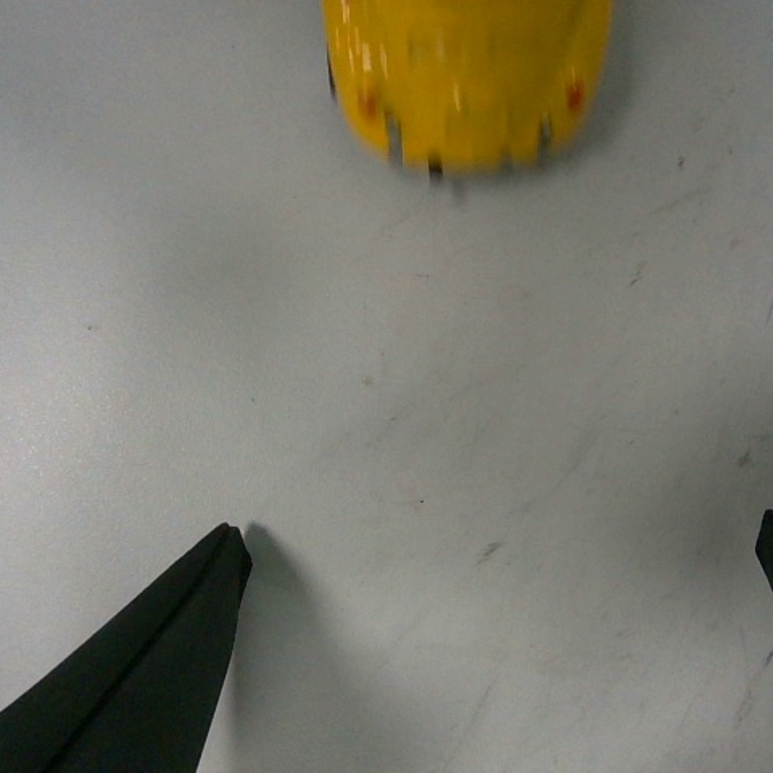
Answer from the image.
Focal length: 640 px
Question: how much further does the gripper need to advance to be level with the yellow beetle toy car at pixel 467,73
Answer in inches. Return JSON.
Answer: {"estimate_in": 1}

